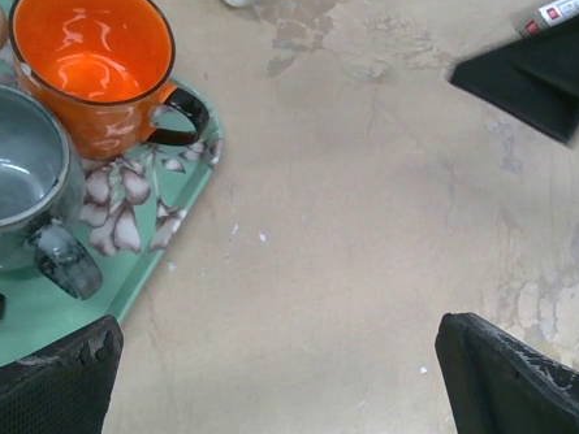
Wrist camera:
Input: Could you check which is nearer to the camera, point x=20, y=144 or point x=290, y=222?
Output: Of point x=20, y=144 and point x=290, y=222, the shallower in depth is point x=20, y=144.
Input: Could you check which is nearer to the camera, point x=234, y=341 or point x=469, y=177?
Output: Of point x=234, y=341 and point x=469, y=177, the shallower in depth is point x=234, y=341.
Input: Could you check which is nearer to the camera, point x=25, y=373 or point x=487, y=69?
Output: Of point x=25, y=373 and point x=487, y=69, the shallower in depth is point x=25, y=373.
Input: From the camera, how far is point x=506, y=129?
Output: The estimated depth of point x=506, y=129 from the camera is 547 mm.
